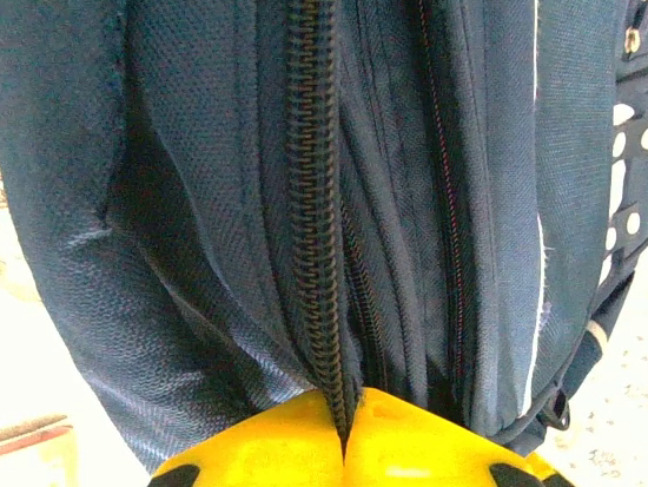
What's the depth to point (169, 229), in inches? around 4.0 inches
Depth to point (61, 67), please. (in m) around 0.084 meters
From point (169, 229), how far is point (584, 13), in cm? around 19.0 centimeters
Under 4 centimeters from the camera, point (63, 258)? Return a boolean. false
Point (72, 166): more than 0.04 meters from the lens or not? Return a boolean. true
